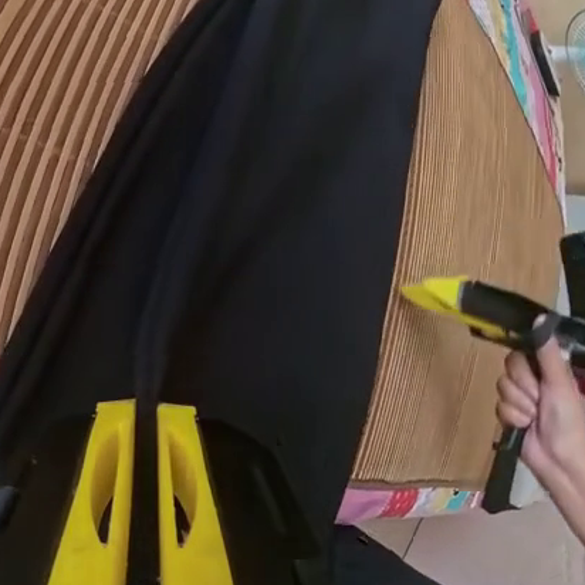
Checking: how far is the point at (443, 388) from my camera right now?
54.2 cm
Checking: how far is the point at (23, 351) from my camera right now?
16.7 cm
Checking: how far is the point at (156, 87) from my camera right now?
22.7 cm
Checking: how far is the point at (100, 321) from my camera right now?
21.0 cm
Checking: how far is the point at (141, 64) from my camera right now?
22.6 cm
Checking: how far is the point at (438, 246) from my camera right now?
50.3 cm
